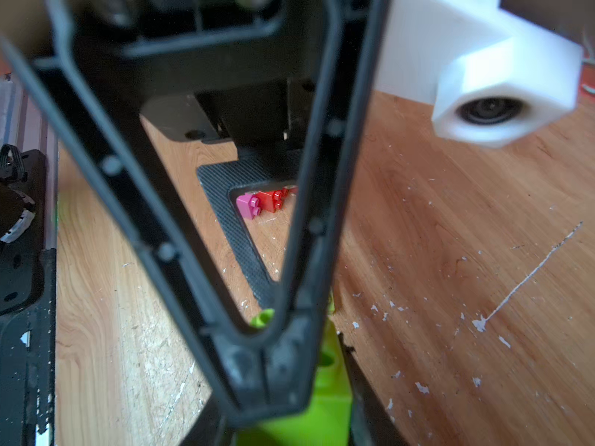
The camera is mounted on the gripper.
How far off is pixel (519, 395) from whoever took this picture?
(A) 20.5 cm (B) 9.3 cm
A
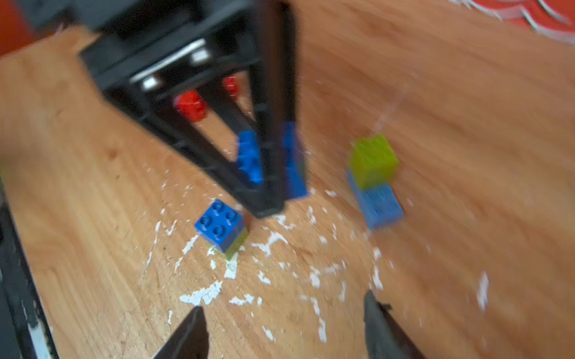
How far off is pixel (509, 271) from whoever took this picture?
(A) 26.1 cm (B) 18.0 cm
A
